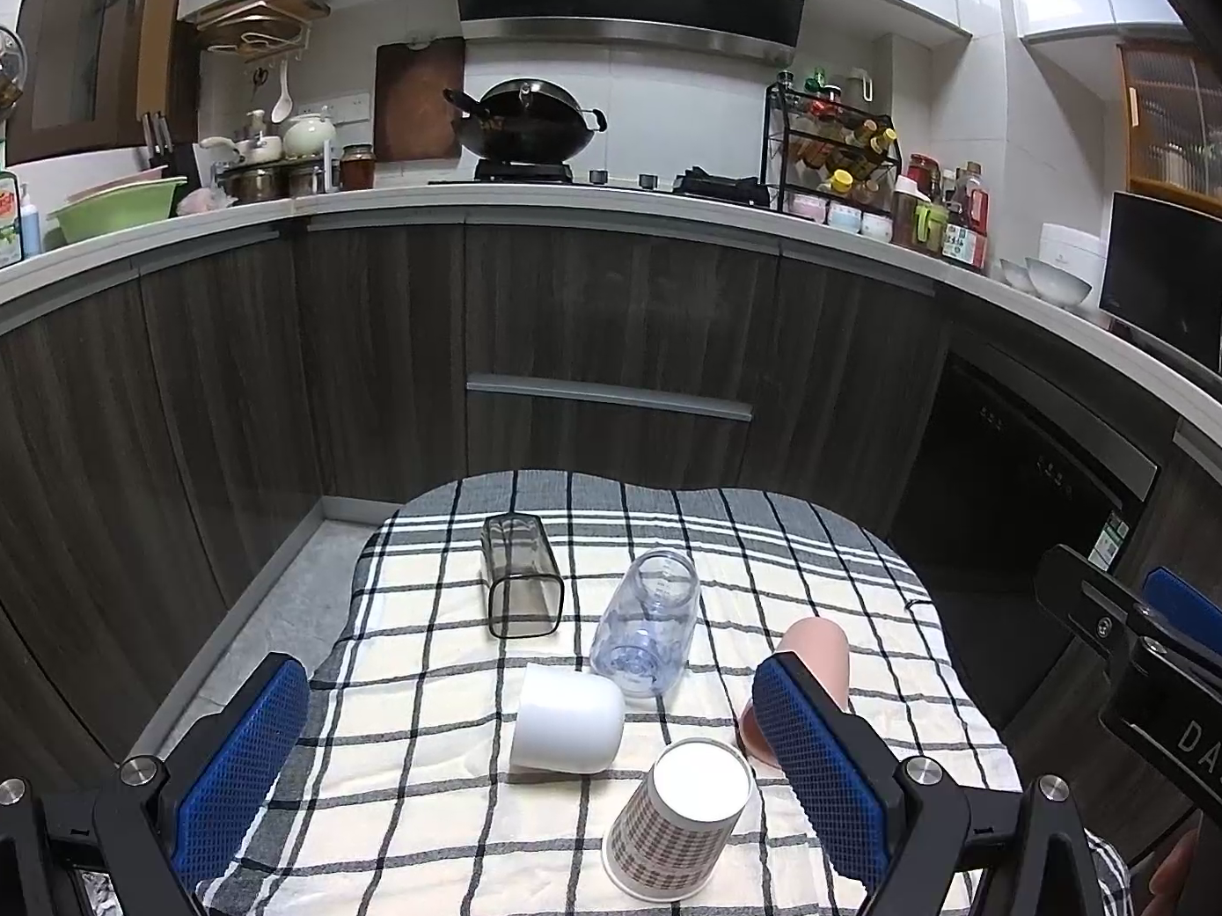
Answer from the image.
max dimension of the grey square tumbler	10.8 cm
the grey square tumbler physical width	5.8 cm
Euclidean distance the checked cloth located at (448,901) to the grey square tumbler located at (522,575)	23.8 cm
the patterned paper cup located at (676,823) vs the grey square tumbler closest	the patterned paper cup
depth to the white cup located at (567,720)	30.0 cm
